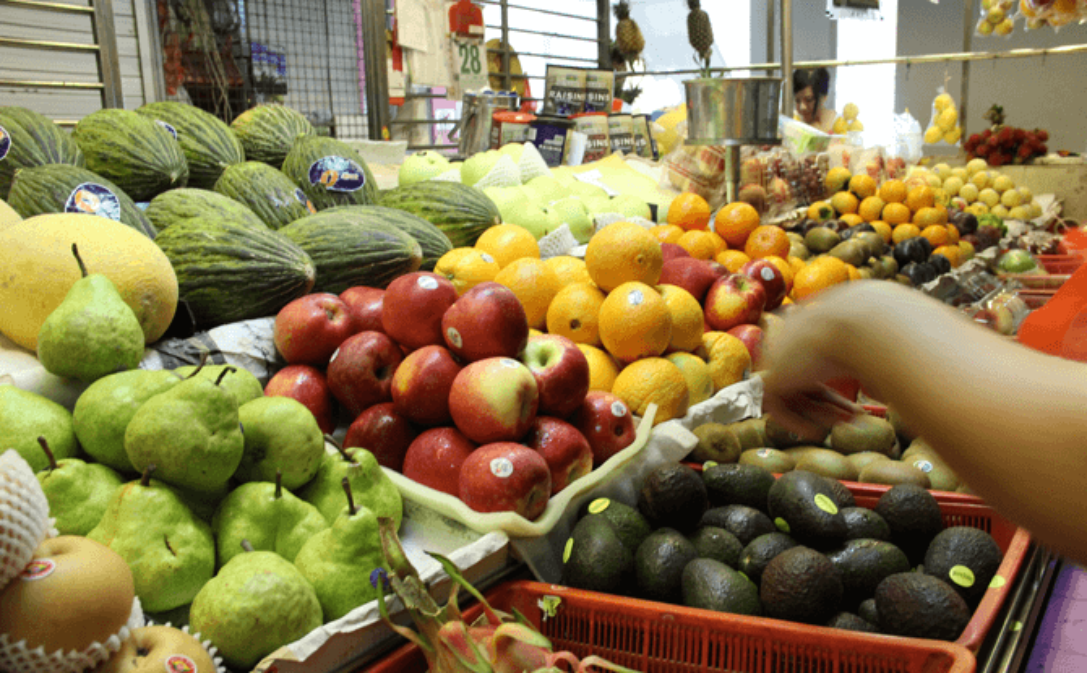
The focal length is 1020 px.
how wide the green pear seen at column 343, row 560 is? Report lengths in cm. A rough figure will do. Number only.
7
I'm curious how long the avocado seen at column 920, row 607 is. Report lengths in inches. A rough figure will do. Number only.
3
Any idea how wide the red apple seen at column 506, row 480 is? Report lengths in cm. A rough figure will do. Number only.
7
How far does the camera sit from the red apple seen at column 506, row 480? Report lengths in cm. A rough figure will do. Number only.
94
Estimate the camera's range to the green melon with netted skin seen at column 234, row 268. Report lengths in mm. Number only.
1178
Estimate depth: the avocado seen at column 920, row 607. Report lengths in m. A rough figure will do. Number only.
0.85
